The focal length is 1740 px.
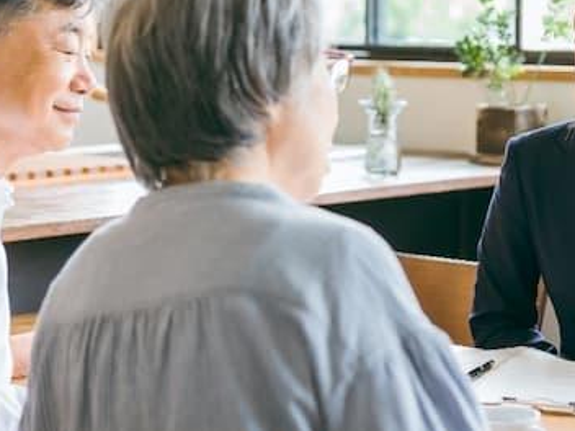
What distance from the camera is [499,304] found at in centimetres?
275

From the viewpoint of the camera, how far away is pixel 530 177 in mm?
2754

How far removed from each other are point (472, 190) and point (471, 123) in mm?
291

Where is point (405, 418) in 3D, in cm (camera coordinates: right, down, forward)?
(10, 16, 140)

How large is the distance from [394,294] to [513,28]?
3.07m

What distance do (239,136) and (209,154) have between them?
0.10ft

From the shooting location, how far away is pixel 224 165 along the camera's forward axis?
1512 mm

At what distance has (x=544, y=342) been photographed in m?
2.70

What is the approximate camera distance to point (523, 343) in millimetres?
2685

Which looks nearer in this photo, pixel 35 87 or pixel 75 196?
pixel 35 87

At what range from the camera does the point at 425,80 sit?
14.6 ft

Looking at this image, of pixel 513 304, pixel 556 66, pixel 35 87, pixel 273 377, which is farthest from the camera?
pixel 556 66

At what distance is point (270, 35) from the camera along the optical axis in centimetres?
148

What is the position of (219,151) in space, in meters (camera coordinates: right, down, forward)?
(-0.06, -0.06, 1.50)

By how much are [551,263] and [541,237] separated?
0.05 meters

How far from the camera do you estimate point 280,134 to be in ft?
5.00

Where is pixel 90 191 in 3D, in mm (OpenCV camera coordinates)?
(-405, -49, 3618)

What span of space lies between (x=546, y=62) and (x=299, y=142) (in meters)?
2.87

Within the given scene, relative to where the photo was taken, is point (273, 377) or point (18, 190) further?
point (18, 190)

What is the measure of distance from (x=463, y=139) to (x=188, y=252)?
9.82 feet

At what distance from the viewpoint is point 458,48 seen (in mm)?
4250

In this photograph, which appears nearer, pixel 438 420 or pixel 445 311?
pixel 438 420

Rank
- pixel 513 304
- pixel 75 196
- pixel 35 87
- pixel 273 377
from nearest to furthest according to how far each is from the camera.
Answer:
1. pixel 273 377
2. pixel 35 87
3. pixel 513 304
4. pixel 75 196
